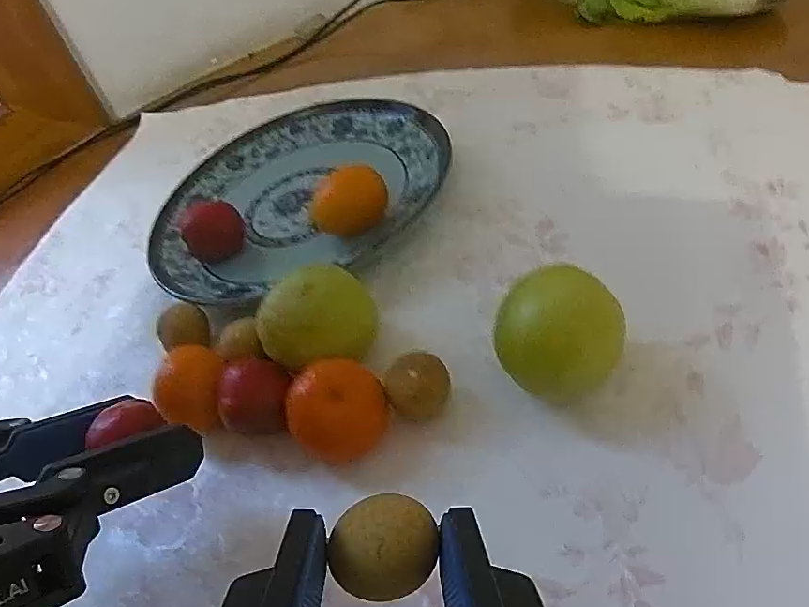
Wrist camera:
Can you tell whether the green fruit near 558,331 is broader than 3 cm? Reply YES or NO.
YES
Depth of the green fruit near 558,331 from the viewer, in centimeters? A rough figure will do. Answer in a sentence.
Along the camera's viewing axis, the green fruit near 558,331 is 18 cm out.
